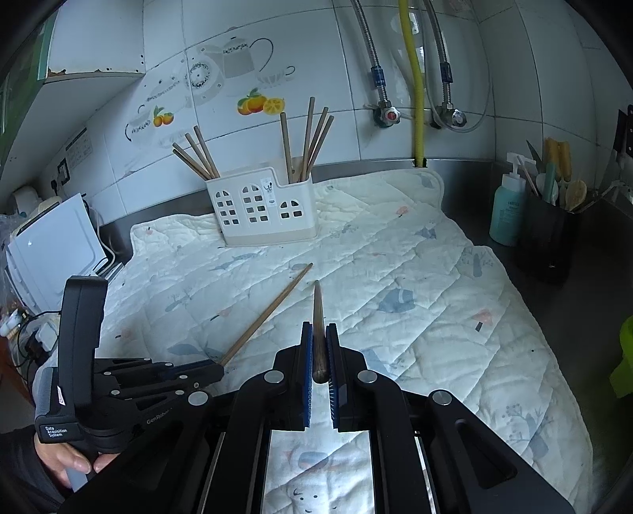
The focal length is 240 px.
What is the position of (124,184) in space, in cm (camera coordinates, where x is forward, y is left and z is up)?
(49.8, 54.1, 24.0)

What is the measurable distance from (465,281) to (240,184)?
0.37 m

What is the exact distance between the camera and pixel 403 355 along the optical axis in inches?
8.03

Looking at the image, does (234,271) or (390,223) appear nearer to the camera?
(234,271)

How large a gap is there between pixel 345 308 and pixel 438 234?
0.23m

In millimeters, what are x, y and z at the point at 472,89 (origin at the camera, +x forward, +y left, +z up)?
(330, -336, 384)

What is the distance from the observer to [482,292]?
0.793ft

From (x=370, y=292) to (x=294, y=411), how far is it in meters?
0.23

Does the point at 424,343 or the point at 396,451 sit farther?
the point at 424,343

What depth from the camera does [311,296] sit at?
301 millimetres

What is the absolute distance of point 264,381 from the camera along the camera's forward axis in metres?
0.07

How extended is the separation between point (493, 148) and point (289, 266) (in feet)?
1.71

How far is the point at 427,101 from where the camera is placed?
0.36 metres

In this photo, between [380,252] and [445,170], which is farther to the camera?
[445,170]

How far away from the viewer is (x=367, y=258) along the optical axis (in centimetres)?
35.1

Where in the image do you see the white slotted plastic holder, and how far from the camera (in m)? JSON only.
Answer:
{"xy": [261, 210], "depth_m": 0.412}

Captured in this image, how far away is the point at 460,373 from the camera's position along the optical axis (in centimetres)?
17.0

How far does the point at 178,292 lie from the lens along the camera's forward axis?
0.36 meters
